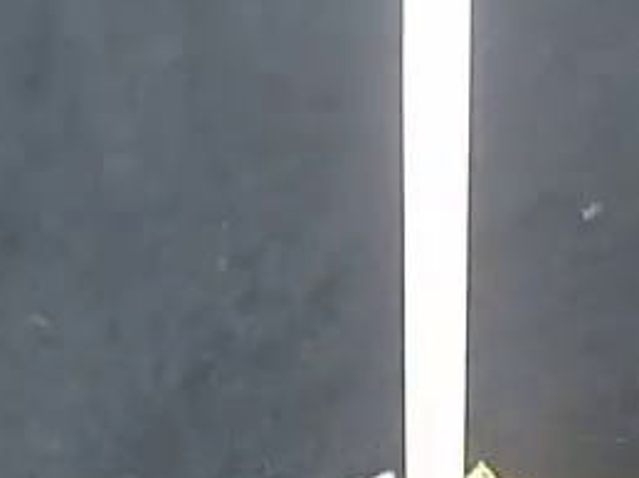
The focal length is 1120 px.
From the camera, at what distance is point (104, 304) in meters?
0.20

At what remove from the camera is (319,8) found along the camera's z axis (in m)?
0.20

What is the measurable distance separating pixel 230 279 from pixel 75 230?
0.090 feet

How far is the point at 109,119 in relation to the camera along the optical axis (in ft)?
0.67

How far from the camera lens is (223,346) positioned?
0.20m

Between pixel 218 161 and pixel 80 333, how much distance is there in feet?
0.13

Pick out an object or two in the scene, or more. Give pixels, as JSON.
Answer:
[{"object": "single chopstick", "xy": [437, 131]}]

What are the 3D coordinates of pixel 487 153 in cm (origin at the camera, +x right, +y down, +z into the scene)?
(3.1, -1.6, 20.6)

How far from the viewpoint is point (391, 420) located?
20.5cm

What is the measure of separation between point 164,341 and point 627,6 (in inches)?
4.08

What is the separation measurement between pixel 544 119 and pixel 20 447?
0.360 feet

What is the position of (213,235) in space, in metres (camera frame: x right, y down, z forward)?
(-0.019, 0.000, 0.204)

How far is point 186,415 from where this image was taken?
20.4 centimetres

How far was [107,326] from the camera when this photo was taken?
203 mm

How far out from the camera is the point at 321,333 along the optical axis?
20.4 cm
